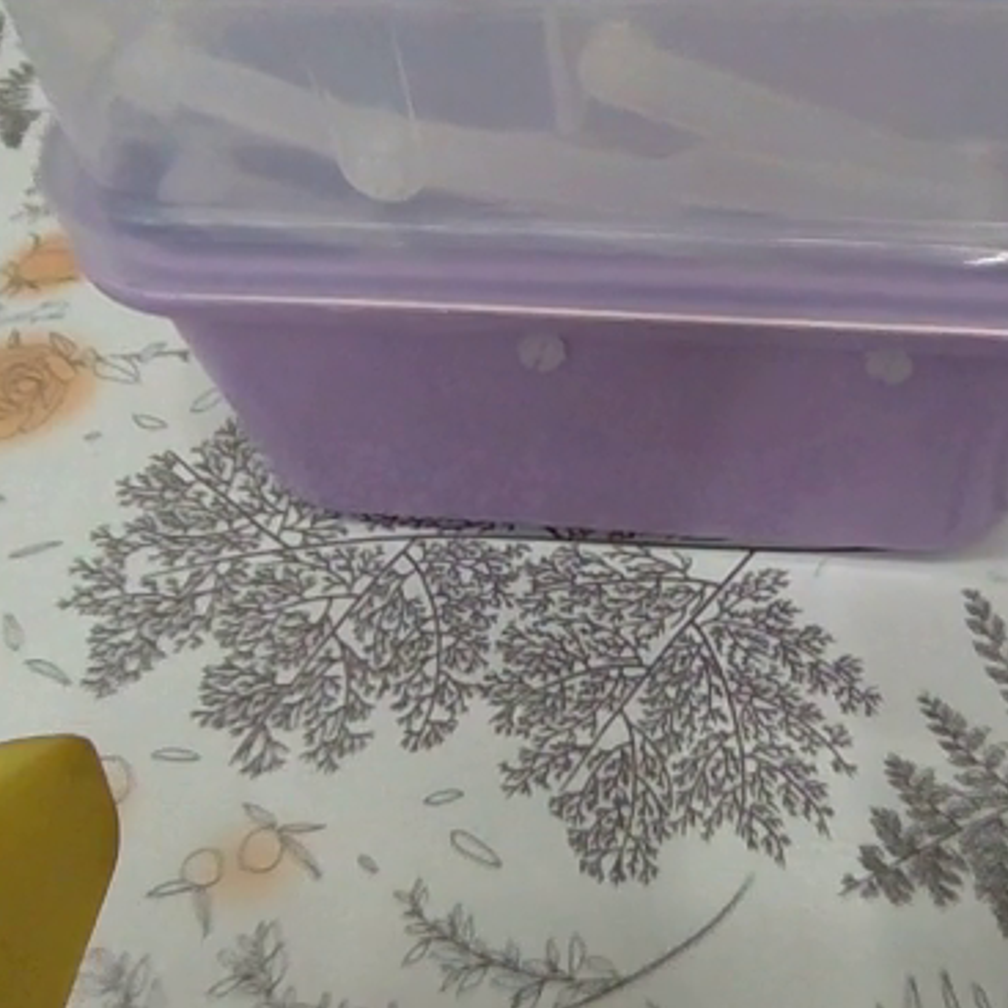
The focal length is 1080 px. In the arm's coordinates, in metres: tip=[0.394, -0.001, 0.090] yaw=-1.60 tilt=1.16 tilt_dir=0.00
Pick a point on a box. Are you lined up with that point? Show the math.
Box: at (624, 157)
Going straight down, the gripper lands at: (676, 978)
Error right in the picture ≈ 0.000 m
Error up in the picture ≈ 0.069 m
Picture right, in the arm's axes = (cos(yaw), sin(yaw)) = (cos(-1.60), sin(-1.60)) = (-0.029, -1.000)
Picture up, in the arm's axes = (-sin(yaw), cos(yaw)) = (1.000, -0.029)
Move = error right · picture right + error up · picture up = 0.000 · (-0.029, -1.000) + 0.069 · (1.000, -0.029) = (0.069, -0.002) m
New position = tip + move = (0.394, -0.001) + (0.069, -0.002) = (0.463, -0.003) m
Distance to move = √(0.069² + (-0.002)²) = 0.069 m
Lined up (within 0.02 m)? 0.069 ≥ 0.02, so no
